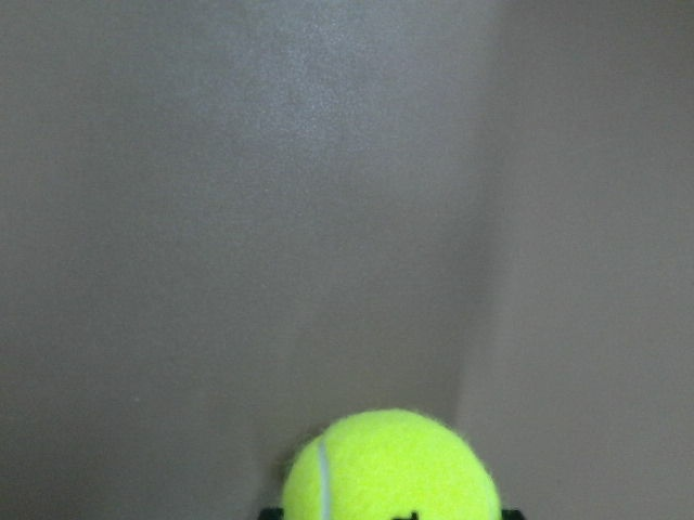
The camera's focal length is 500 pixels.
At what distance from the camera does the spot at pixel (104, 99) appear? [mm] 162 mm
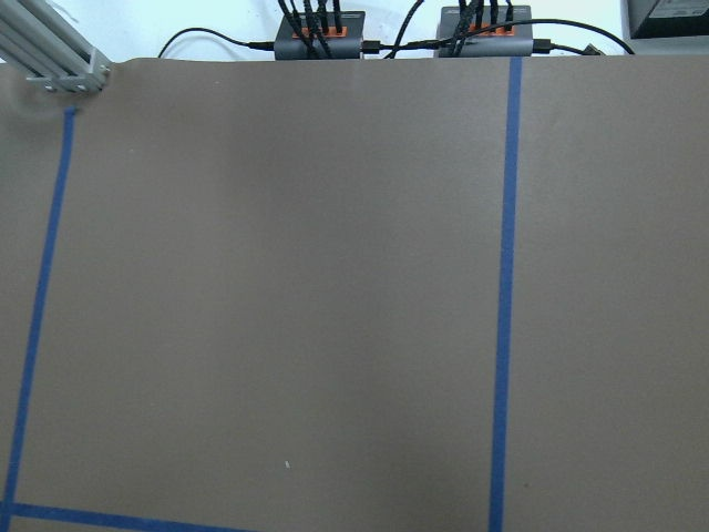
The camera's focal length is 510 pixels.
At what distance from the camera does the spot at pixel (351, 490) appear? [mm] 393 mm
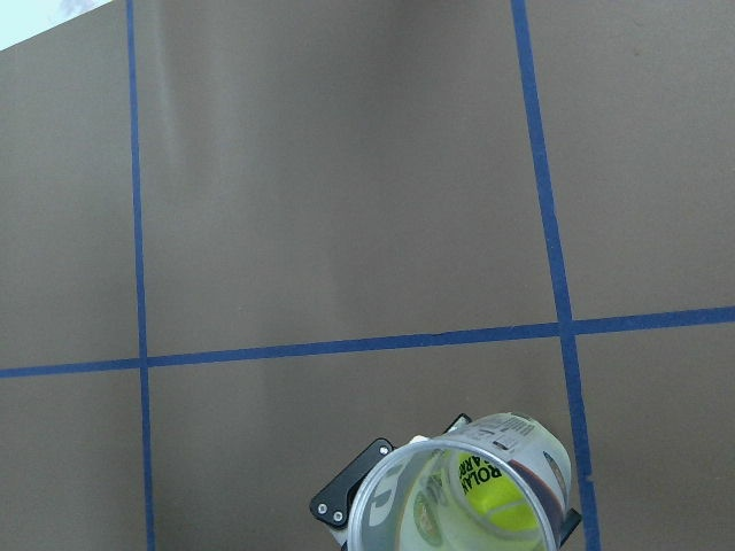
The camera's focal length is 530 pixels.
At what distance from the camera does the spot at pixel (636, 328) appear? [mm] 359 mm
